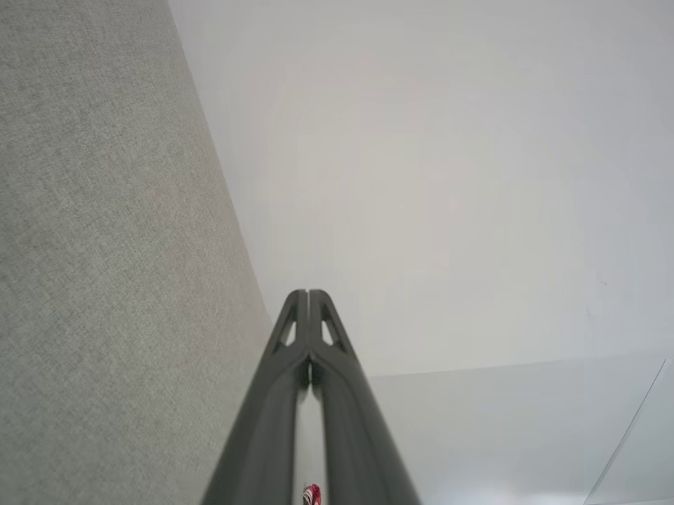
In terms of depth, which comes first from the camera: the surface at column 624, row 93 or the surface at column 178, row 360? Tell me briefly.
Answer:
That would be the surface at column 178, row 360.
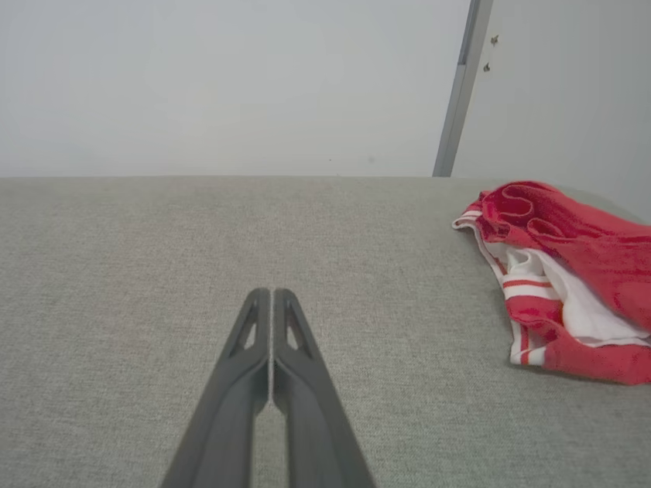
In terms of depth, which comes first from the camera: the surface at column 136, row 42 or the surface at column 8, row 428? Tell me briefly.
Answer:
That would be the surface at column 8, row 428.
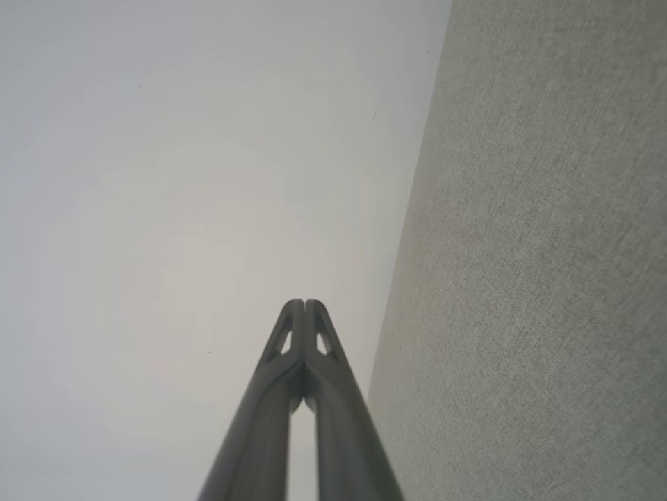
In terms of depth, which comes first from the camera: the surface at column 611, row 129 or the surface at column 531, row 136? Tell me briefly.
Answer:
That would be the surface at column 611, row 129.
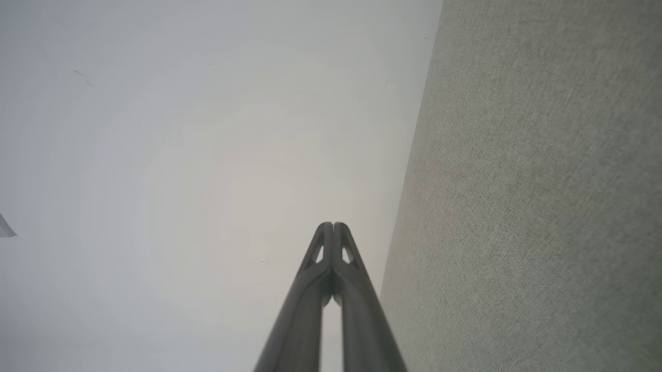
In terms of depth, which comes first from the camera: the surface at column 567, row 124 or the surface at column 531, row 70? Tell me briefly.
Answer:
That would be the surface at column 567, row 124.
